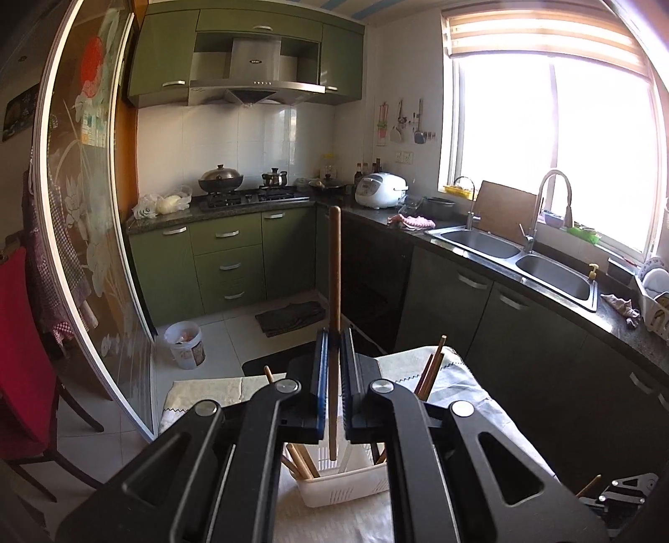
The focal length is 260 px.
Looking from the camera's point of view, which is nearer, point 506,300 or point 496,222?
point 506,300

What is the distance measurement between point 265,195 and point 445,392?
1.70 m

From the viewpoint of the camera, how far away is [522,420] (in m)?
0.68

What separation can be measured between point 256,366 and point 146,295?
34.28 inches

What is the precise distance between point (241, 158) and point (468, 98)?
1747mm

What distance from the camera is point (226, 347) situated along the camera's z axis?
1510 mm

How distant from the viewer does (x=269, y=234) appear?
5.467 ft

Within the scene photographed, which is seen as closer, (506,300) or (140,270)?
(506,300)

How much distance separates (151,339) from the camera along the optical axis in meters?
1.37

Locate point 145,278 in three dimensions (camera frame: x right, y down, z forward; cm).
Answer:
(-118.0, 3.1, 131.6)

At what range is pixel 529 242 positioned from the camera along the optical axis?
936mm

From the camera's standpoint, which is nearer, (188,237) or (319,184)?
(188,237)

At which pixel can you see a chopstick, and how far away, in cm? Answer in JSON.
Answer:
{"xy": [335, 267], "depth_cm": 12.4}

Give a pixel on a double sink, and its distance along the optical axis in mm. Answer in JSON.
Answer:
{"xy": [523, 259], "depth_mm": 885}

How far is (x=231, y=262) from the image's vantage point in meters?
1.61

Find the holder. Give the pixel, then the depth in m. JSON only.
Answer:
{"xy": [343, 489], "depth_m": 0.193}

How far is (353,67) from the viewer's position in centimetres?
158.9

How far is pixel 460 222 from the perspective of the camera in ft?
4.39

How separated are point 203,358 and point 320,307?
0.94 m

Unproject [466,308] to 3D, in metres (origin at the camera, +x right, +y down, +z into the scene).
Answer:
(0.519, 0.137, 0.902)
